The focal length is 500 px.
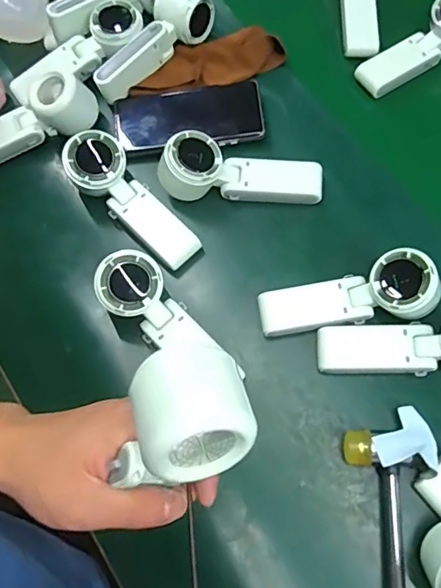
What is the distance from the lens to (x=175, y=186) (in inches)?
20.45

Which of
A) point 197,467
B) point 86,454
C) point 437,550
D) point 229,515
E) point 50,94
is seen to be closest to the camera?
point 197,467

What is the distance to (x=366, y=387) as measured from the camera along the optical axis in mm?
458

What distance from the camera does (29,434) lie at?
313 mm

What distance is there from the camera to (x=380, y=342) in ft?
1.457

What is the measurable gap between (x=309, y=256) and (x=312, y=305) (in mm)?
64

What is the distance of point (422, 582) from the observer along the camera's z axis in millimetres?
406

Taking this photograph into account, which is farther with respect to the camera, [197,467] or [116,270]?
[116,270]

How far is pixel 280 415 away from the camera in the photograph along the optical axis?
45.5 cm

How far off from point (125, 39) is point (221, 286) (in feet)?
0.981

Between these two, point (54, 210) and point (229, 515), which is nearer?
point (229, 515)

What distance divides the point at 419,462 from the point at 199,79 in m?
0.464

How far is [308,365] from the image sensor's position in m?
0.471

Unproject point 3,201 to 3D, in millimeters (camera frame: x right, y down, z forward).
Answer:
(-228, -101, 557)

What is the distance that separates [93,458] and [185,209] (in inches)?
12.23

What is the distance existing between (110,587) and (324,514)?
0.213 metres

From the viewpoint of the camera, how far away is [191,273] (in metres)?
0.519

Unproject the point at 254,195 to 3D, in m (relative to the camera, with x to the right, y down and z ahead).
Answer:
(0.037, -0.104, 0.517)

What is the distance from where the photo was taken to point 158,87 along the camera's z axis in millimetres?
585

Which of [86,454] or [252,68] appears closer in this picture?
[86,454]

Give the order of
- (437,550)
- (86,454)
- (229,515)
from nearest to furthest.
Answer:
(86,454) < (437,550) < (229,515)

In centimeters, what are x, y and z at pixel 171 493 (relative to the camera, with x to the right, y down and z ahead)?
(-2.6, 11.3, 29.5)

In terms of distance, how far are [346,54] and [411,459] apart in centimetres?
45.8
